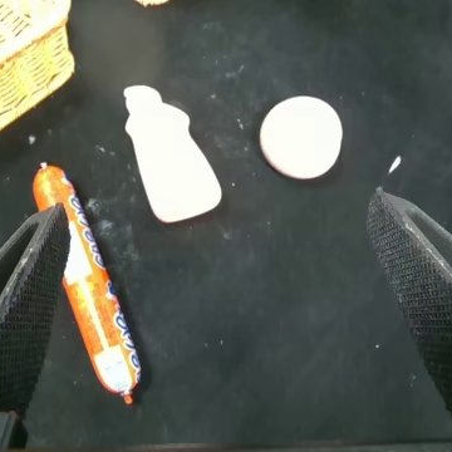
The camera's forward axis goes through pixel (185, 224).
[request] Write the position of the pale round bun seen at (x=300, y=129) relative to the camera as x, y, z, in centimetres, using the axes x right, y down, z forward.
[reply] (9.4, -7.7, 33.0)
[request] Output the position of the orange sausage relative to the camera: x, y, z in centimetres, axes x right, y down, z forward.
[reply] (-6.5, 3.7, 26.6)
